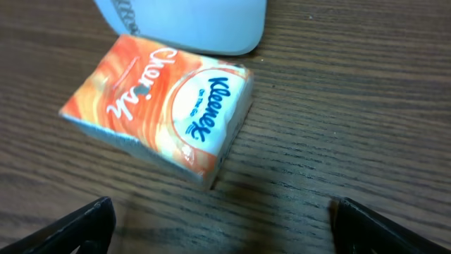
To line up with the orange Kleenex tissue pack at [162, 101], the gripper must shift left.
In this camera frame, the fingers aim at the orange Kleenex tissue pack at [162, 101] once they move up.
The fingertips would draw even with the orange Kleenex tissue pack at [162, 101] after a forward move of 18mm.
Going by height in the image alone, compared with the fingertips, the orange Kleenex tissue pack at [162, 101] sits higher.
